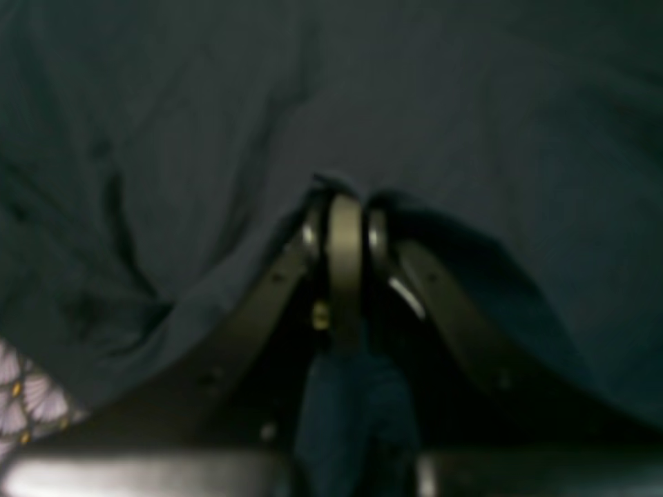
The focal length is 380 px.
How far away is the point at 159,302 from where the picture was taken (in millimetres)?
218

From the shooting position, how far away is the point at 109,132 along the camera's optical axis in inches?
9.81

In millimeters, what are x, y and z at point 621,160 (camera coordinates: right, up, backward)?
(147, 45, -181)

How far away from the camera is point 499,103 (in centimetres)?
19.9

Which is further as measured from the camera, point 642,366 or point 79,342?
point 79,342

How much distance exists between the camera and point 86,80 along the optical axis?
0.846 feet

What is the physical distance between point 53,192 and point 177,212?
87 millimetres

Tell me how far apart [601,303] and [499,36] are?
15.1cm

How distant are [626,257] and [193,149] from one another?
238 millimetres

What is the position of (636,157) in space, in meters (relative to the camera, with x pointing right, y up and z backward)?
(0.155, 0.046, -0.179)

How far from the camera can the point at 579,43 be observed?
0.194m

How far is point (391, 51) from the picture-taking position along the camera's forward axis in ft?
0.707

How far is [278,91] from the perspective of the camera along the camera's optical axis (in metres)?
0.227

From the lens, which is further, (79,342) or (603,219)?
(79,342)

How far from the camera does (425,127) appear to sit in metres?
0.206

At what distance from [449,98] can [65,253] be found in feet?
0.796

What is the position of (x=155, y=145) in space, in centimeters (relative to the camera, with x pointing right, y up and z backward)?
(-10.7, 6.3, -24.1)

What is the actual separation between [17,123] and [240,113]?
0.527 feet

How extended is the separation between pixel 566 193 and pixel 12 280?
32.1 centimetres

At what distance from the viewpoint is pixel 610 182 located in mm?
179
